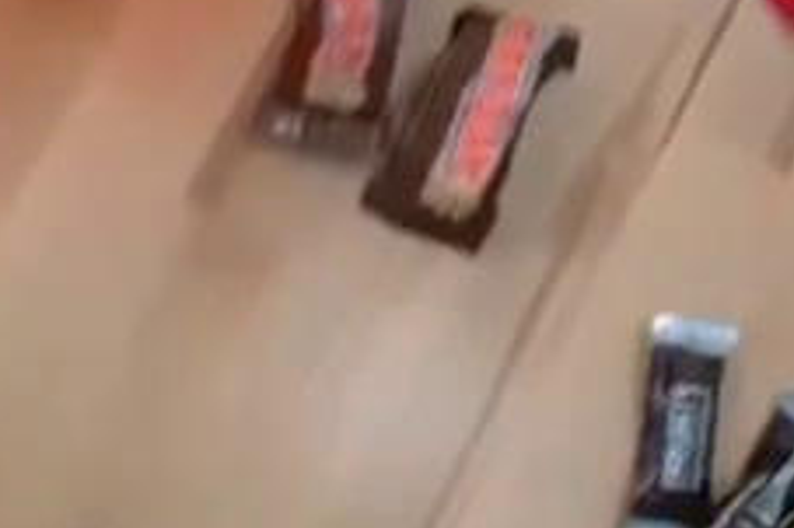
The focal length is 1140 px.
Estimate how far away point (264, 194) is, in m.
0.36
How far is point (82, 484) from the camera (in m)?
0.35
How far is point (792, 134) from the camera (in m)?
0.39
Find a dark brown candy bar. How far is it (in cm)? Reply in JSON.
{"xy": [435, 187], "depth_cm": 35.3}
